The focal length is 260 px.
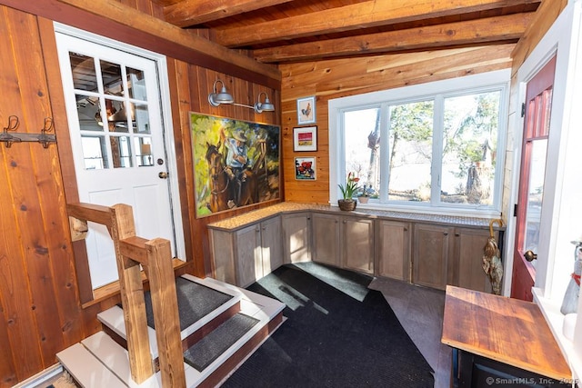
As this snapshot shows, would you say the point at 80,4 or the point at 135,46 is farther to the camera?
the point at 135,46

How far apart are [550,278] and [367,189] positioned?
7.35 ft

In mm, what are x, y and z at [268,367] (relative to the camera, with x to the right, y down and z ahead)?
(-152, 1188, 1804)

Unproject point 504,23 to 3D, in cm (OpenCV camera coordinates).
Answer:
(172, -138, 213)

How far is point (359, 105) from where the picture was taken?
3322mm

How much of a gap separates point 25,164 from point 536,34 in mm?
3444

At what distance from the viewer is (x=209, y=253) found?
2.85 m

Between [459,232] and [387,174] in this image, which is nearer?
[459,232]

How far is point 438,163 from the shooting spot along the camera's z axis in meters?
2.92

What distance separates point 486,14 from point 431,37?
0.41 metres

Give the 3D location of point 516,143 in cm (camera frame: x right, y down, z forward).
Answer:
(183, -41, 214)

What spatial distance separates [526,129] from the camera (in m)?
1.93

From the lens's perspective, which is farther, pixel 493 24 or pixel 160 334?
pixel 493 24

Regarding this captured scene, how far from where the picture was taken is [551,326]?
3.71ft

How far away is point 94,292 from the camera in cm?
202

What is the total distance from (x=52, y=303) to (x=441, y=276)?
10.7ft

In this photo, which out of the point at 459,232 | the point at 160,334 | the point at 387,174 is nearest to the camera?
the point at 160,334

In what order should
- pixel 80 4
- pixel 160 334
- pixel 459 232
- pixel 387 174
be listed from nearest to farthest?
pixel 160 334, pixel 80 4, pixel 459 232, pixel 387 174

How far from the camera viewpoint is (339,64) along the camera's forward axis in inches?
132

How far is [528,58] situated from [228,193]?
9.41 ft

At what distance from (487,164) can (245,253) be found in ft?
8.73

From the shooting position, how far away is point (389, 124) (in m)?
3.20

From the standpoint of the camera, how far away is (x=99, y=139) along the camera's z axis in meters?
2.05
